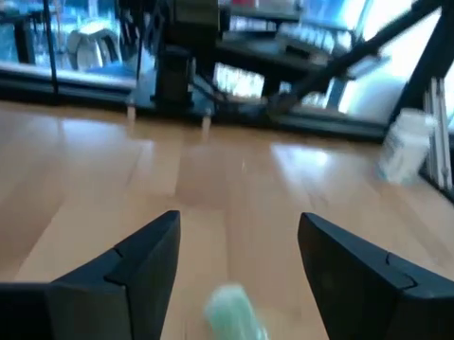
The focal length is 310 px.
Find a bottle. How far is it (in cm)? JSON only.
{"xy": [407, 141], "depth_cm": 35.6}
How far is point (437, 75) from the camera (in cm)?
42.6
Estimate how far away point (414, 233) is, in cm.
30.0
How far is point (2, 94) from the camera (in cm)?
42.0
